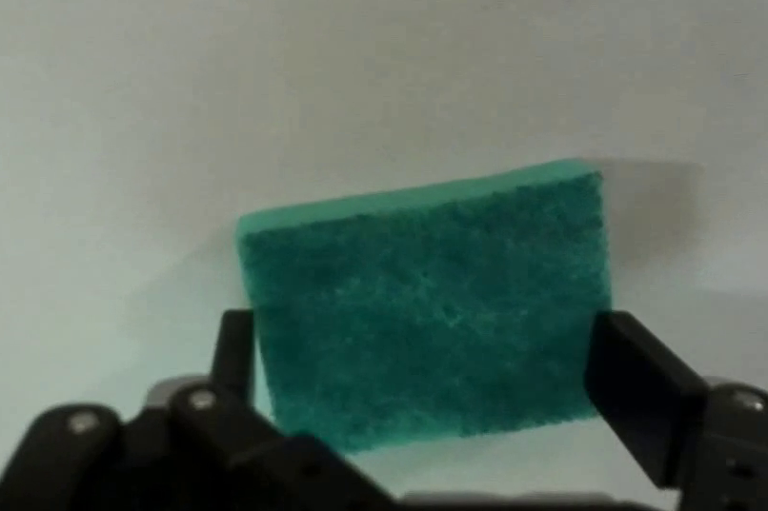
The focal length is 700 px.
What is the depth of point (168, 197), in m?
0.173
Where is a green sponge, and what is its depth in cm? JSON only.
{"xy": [430, 288], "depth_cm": 15.7}
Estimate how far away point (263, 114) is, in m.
0.167
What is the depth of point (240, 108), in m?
0.167
